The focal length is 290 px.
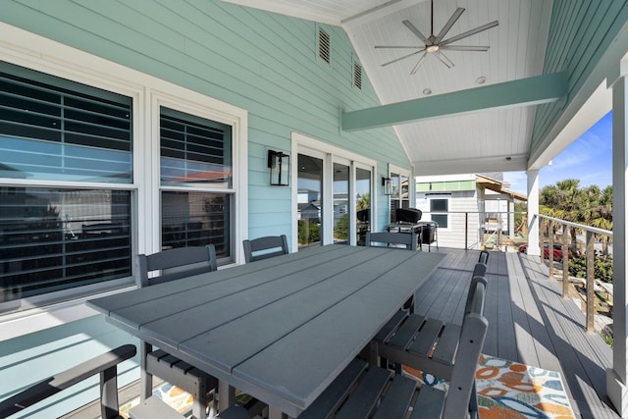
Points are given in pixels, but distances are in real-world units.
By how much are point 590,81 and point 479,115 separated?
14.4ft

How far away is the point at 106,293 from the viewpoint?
72.8 inches

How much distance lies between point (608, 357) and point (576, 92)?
7.41 ft

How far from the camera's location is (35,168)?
162 centimetres

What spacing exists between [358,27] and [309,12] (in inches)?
71.4

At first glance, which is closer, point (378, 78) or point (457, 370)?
point (457, 370)

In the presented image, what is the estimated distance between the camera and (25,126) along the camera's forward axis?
1.59 m

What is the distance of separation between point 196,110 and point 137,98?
0.48 meters

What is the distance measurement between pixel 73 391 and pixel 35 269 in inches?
30.6

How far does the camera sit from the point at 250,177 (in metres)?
2.98

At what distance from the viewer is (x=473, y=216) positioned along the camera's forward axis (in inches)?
488

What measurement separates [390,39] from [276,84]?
2868 millimetres

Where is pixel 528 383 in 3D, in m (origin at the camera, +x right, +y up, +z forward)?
(1.54, -1.25, 2.05)

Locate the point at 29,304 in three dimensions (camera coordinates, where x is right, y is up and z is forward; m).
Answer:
(-1.59, -0.53, 1.60)

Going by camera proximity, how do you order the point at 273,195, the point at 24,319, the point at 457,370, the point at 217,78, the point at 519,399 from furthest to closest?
the point at 273,195, the point at 217,78, the point at 519,399, the point at 24,319, the point at 457,370

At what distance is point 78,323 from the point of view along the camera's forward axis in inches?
69.6

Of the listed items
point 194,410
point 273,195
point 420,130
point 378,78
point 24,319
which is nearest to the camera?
point 194,410

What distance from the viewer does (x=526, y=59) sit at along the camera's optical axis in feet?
16.0

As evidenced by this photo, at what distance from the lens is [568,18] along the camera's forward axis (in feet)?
9.08

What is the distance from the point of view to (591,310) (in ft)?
9.11

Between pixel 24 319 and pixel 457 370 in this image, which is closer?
pixel 457 370

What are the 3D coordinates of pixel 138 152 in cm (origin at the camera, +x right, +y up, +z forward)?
(-125, 40, 203)

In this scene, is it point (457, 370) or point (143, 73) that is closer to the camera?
point (457, 370)
